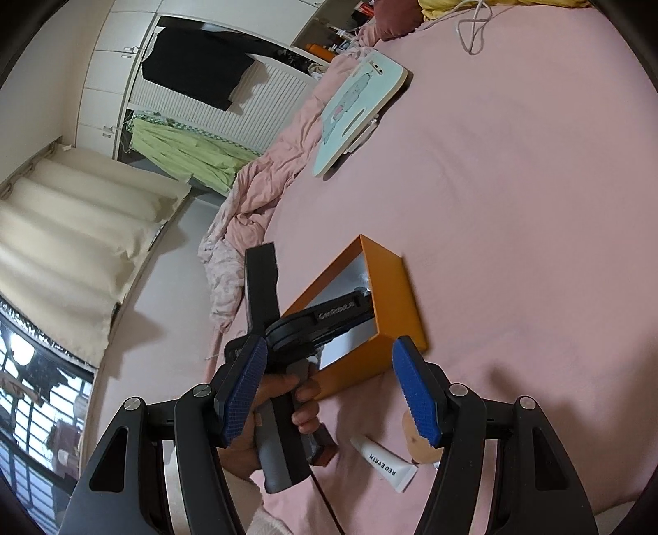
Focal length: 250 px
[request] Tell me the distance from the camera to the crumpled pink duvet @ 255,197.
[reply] It's 1.240 metres away.
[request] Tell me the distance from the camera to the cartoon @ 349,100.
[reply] It's 0.669 metres away.
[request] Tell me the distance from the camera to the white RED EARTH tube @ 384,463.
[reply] It's 0.180 metres away.
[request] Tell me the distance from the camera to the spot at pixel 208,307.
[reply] It's 1.314 metres away.
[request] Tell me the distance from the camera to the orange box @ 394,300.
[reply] It's 0.230 metres away.
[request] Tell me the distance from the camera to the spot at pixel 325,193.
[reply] It's 0.639 metres away.
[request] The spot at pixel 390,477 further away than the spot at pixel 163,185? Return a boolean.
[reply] False
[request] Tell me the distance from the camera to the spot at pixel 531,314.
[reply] The camera is 0.135 metres from the spot at pixel 531,314.
